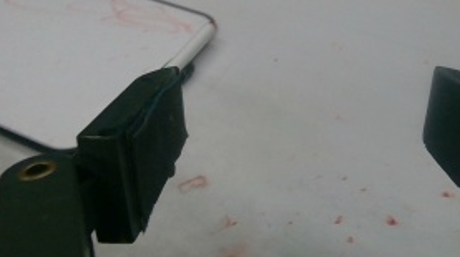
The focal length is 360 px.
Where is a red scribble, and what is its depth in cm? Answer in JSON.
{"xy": [148, 17], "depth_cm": 29.1}
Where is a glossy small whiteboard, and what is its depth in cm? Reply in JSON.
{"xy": [35, 32], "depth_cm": 26.0}
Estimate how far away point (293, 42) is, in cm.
29.3
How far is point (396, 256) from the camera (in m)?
0.17
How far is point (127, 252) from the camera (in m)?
0.16
